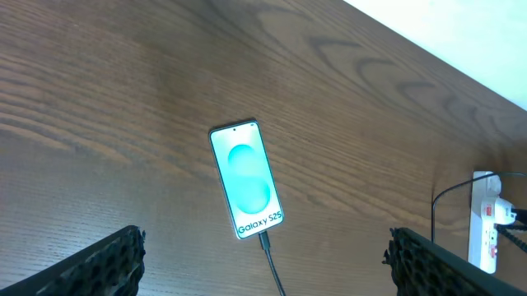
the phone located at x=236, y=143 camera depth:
353 mm
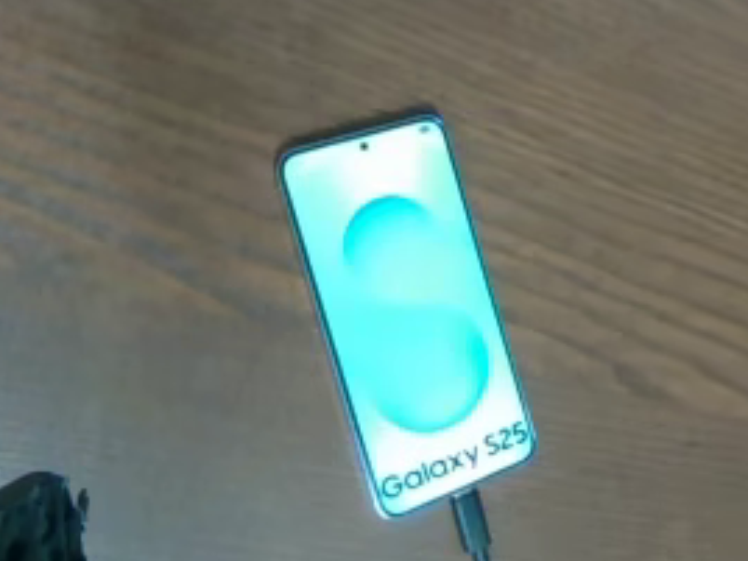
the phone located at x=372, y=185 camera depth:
352 mm
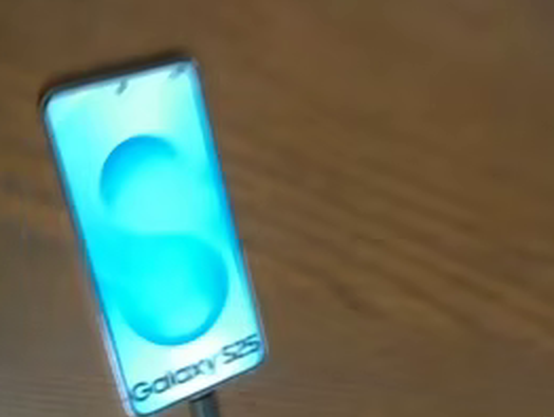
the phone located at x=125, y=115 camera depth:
287 mm
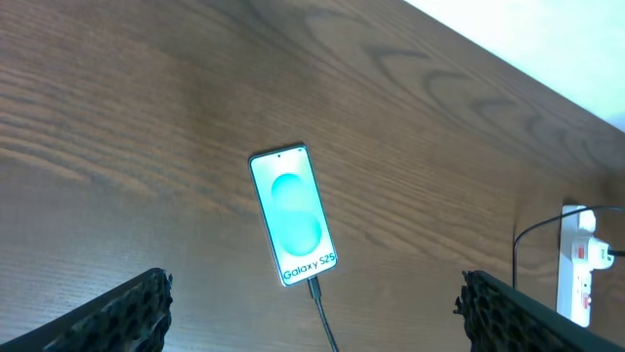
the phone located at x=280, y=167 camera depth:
353 mm
